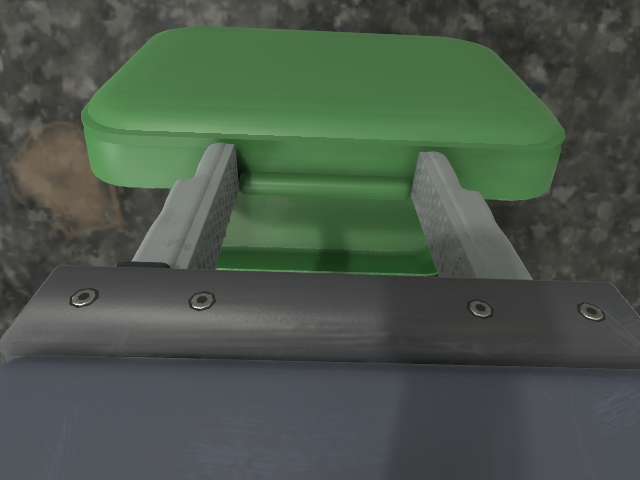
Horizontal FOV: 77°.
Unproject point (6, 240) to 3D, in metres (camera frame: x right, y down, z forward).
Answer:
(-0.256, 0.000, 0.328)

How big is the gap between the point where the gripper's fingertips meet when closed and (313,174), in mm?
6

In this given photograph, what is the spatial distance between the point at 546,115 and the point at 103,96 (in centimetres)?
18.6

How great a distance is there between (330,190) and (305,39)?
0.116 metres

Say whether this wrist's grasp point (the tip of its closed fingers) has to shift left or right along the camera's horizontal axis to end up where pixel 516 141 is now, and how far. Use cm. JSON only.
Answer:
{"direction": "right", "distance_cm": 7.5}

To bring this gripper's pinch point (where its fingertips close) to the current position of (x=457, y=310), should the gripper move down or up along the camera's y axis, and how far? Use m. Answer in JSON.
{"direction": "down", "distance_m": 0.041}

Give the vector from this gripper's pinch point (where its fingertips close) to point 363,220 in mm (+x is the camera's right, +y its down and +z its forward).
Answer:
(33, 12, 167)

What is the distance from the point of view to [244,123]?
0.156 m

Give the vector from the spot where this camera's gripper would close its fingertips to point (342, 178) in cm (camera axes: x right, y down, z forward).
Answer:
(0.6, 0.3, 0.0)

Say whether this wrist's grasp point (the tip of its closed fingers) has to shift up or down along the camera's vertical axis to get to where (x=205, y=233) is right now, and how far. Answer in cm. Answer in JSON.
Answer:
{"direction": "down", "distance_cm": 2.6}

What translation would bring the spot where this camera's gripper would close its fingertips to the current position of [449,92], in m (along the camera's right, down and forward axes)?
(0.055, -0.038, 0.019)

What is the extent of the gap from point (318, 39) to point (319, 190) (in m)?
0.116

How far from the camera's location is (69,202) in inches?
12.79

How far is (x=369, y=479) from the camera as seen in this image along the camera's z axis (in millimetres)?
49

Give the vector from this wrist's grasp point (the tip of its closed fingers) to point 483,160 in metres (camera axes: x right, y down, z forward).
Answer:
(0.063, -0.004, -0.001)

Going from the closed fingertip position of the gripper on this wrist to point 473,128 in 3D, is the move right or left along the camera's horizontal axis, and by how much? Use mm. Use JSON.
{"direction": "right", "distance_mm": 58}

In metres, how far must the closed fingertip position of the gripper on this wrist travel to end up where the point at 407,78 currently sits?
0.068

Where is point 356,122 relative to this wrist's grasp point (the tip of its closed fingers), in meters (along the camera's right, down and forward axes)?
(0.012, -0.018, -0.003)

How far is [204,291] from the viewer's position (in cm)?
7.4

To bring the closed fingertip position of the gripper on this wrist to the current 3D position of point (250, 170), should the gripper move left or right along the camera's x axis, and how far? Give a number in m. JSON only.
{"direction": "left", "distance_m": 0.031}
